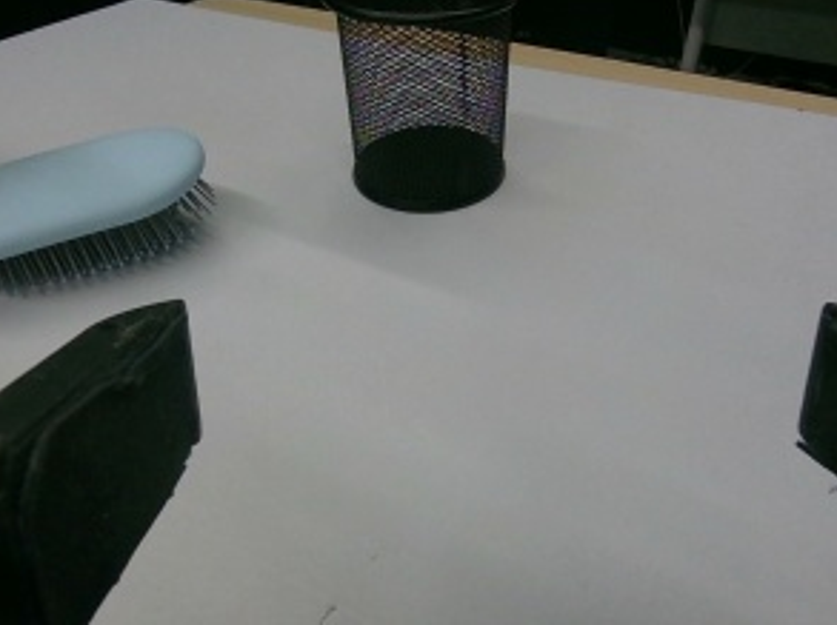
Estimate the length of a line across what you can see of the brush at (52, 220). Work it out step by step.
Actual size ≈ 6.5 cm
Opposite edges: (34, 155), (71, 284)
Size in pixels = √((71 - 34)² + (284 - 155)²) = 134 px
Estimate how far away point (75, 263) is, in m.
0.285
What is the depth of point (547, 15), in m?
1.914
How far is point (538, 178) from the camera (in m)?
0.336
